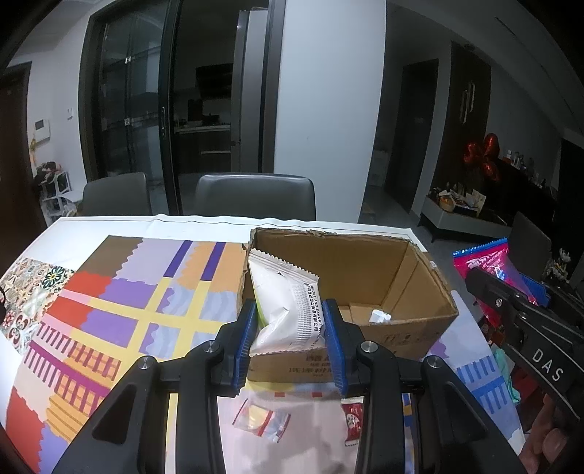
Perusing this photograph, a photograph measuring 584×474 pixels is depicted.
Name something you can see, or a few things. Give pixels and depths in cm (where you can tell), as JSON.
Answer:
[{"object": "white snack packet", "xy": [283, 306], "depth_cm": 10.1}, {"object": "patterned tablecloth", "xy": [120, 292], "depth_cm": 35.3}, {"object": "small red candy", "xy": [353, 419], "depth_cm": 20.4}, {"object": "open cardboard box", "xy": [368, 262], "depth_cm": 31.6}, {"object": "clear wrapped candy", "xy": [261, 425]}]

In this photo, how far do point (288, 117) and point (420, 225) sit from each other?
197.2cm

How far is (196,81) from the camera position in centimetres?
243.4

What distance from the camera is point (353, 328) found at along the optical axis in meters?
0.088

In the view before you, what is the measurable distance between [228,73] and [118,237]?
10.198 feet

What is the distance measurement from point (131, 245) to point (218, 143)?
9.488ft

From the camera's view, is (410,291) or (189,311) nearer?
(410,291)

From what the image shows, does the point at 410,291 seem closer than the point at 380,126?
Yes

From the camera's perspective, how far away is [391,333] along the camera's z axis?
18.4 cm

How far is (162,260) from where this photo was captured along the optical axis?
449 millimetres

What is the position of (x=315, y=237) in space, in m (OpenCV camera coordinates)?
(0.035, -0.013, 0.292)

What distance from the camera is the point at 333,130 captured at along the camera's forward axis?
3.742 feet

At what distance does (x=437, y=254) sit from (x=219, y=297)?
213.6 centimetres

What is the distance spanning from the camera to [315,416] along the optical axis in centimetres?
22.3

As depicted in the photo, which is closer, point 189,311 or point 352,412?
point 352,412

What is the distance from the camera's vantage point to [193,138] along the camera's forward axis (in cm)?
280.5

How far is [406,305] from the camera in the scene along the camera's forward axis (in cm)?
29.4

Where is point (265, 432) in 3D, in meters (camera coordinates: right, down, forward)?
(-0.028, 0.218, 0.199)
